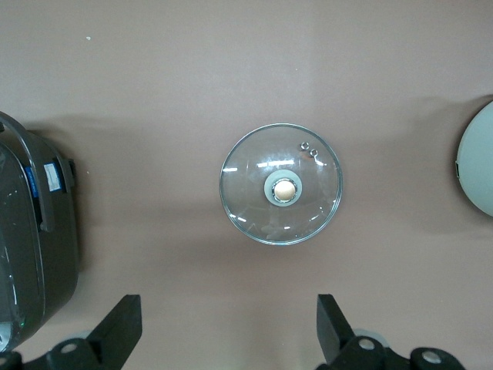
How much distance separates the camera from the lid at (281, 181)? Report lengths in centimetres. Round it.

54 centimetres

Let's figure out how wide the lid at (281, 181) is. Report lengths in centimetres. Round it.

24 centimetres

